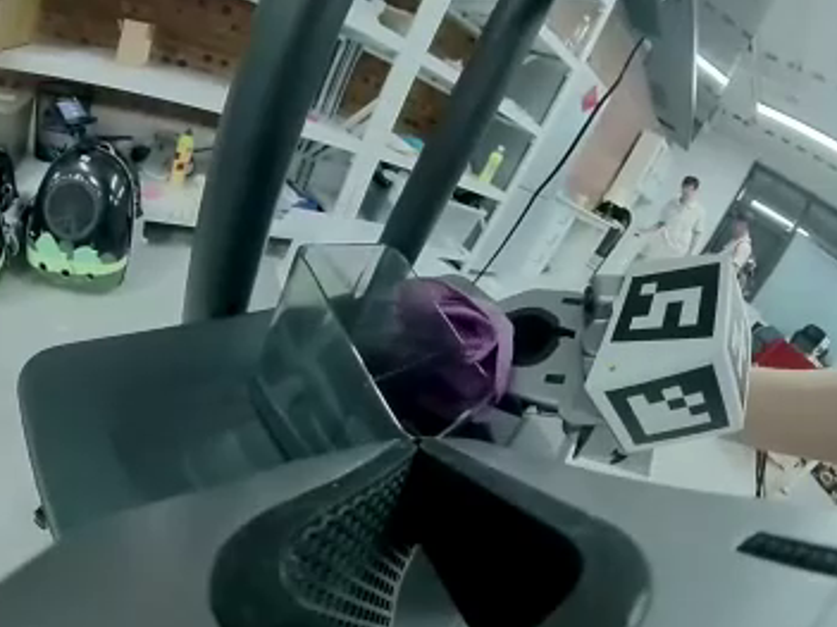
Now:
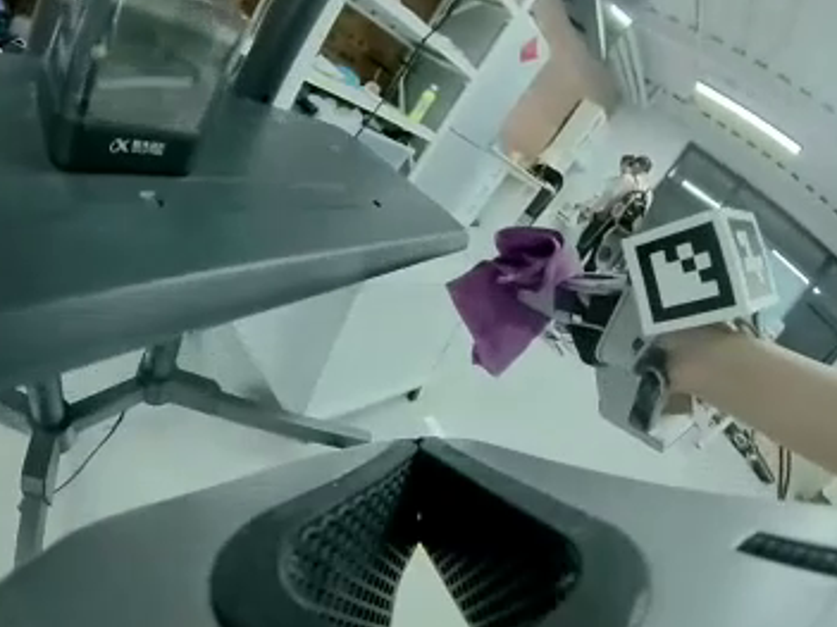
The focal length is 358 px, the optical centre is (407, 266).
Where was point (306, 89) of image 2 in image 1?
[381, 167]
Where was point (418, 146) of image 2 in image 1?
[489, 207]
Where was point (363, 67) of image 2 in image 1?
[424, 129]
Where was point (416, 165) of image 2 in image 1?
[487, 225]
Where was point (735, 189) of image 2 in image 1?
[807, 206]
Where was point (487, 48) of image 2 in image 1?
[549, 104]
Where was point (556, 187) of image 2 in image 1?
[624, 223]
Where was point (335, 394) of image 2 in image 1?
hidden
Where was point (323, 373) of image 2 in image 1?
hidden
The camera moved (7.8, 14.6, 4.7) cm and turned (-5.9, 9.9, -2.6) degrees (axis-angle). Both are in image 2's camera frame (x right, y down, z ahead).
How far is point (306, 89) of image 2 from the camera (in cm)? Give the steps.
In image 1: (381, 167)
Lens distortion: too large to triangulate
Depth by eye ≈ 147.0 cm
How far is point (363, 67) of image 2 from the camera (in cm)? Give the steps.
In image 1: (424, 129)
Lens distortion: too large to triangulate
Depth by eye ≈ 206.4 cm
